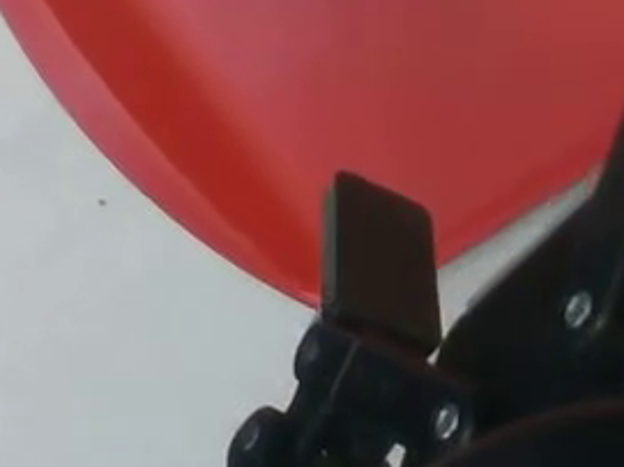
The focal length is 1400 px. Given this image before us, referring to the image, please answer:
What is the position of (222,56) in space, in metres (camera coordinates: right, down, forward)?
(-0.034, -0.068, 0.534)

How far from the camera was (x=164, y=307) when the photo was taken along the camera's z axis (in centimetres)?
59.6

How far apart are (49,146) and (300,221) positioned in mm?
116

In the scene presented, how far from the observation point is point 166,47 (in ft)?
1.77

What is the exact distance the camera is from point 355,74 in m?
0.51

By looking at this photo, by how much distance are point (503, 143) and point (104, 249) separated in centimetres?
18.8

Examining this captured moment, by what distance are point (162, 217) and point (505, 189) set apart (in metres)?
0.15

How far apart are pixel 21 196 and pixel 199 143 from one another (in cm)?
10.6

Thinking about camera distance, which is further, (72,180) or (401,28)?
(72,180)

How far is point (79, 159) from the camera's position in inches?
22.97

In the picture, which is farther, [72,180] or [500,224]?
[72,180]

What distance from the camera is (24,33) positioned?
1.752 feet

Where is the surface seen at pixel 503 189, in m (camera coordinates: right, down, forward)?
(0.070, -0.016, 0.506)

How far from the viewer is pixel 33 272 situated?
61.8cm

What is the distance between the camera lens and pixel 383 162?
522 millimetres

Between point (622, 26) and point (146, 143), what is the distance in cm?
18.3

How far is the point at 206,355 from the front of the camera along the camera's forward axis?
598 millimetres

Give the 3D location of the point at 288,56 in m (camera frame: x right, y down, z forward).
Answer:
(-0.009, -0.066, 0.522)

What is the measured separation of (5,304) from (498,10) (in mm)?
274

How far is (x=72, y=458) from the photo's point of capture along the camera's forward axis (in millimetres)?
654
